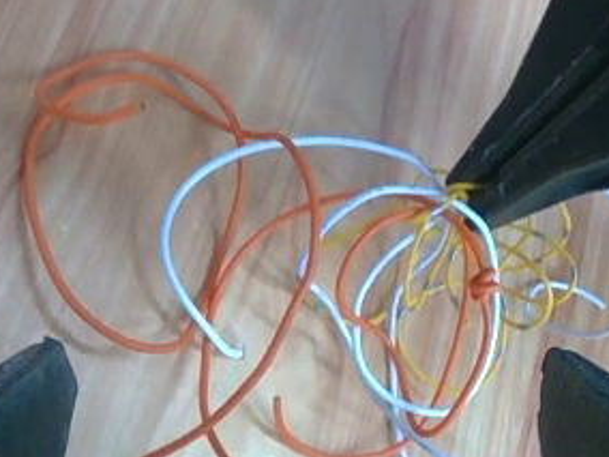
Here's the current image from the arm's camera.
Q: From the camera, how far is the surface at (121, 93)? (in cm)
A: 20.3 cm
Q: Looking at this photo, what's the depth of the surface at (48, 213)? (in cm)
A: 18.7 cm
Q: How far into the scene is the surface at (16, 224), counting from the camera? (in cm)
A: 18.2 cm
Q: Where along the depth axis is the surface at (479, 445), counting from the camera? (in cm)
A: 27.4 cm
